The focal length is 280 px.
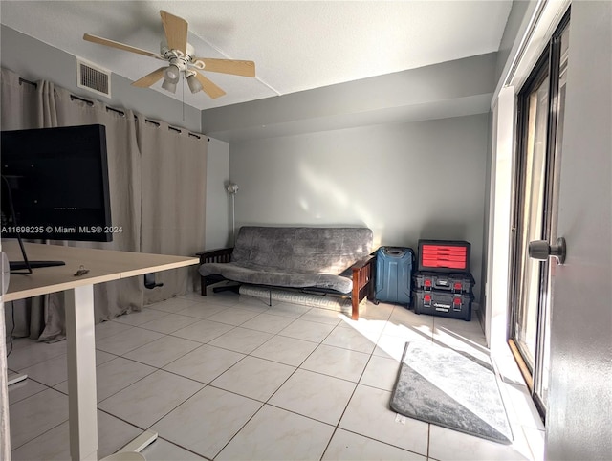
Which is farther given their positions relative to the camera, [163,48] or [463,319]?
[463,319]

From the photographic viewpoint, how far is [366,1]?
1.84m

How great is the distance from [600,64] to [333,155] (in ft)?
10.6

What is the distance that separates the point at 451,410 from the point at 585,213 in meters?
1.35

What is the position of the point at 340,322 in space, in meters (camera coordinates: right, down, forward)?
(0.34, 0.90, 2.72)

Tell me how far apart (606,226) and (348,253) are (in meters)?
2.95

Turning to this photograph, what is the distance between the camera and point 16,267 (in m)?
1.00

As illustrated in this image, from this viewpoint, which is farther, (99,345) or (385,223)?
(385,223)

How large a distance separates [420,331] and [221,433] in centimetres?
185

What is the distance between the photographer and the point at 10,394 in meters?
1.60

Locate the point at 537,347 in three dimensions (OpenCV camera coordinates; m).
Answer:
(1.25, 0.63, 1.51)

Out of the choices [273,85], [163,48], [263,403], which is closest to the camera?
[263,403]

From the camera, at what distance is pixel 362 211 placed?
11.7 feet

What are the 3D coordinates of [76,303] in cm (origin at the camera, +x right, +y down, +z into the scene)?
(-83, 27, 102)

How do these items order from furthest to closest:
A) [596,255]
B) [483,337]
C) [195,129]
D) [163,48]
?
1. [195,129]
2. [483,337]
3. [163,48]
4. [596,255]

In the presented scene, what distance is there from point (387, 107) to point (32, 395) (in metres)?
3.42

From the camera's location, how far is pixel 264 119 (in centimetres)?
337

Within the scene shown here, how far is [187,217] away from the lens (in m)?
3.57

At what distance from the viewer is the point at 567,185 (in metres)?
0.65

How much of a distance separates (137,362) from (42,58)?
8.42 ft

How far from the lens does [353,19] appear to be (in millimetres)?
2008

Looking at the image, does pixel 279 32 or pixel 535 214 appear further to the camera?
pixel 279 32

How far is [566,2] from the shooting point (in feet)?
3.96
